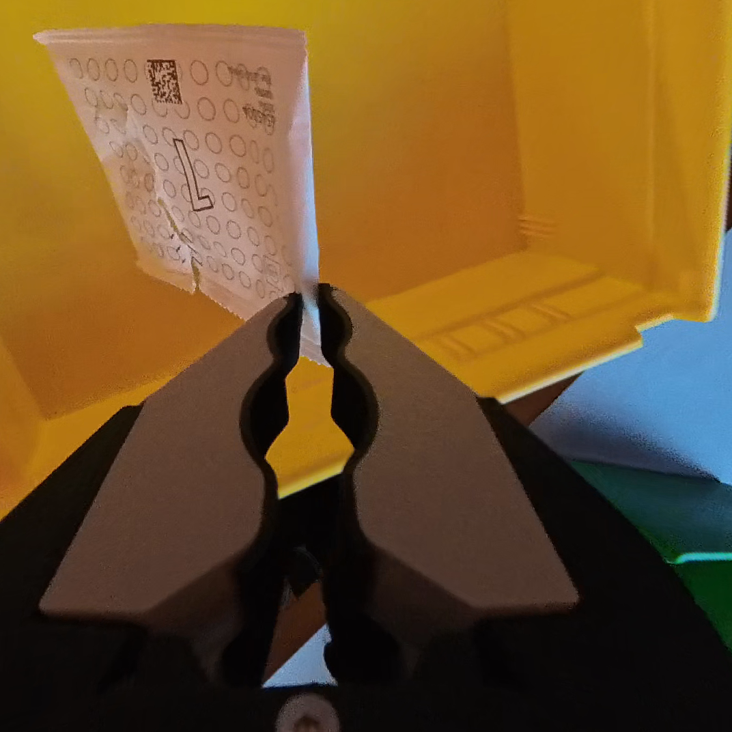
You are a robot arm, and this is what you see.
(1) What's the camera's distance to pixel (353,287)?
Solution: 27.7cm
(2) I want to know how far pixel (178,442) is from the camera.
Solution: 8.6cm
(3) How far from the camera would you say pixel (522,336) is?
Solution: 23.6cm
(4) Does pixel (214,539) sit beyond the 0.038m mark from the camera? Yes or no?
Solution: Yes
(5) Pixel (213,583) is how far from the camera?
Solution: 6.7cm
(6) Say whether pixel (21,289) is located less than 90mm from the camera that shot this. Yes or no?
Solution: No
